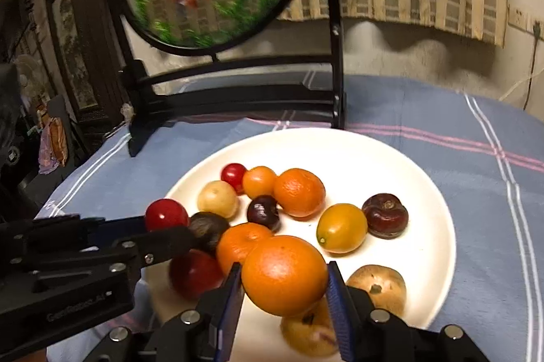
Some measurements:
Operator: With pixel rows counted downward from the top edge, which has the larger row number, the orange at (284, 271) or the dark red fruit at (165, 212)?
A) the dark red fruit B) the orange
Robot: B) the orange
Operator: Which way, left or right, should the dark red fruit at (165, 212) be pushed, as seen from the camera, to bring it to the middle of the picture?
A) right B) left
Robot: A) right
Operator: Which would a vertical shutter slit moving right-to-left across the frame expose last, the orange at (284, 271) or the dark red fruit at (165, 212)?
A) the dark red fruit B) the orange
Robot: A) the dark red fruit
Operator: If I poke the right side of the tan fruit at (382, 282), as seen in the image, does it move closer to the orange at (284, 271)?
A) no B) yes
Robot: B) yes
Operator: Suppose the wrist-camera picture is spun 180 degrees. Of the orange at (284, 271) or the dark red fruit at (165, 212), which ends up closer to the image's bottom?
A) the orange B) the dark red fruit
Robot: B) the dark red fruit
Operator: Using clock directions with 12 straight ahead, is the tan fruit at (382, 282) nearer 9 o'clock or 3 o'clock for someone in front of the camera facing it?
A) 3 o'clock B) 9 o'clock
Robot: B) 9 o'clock
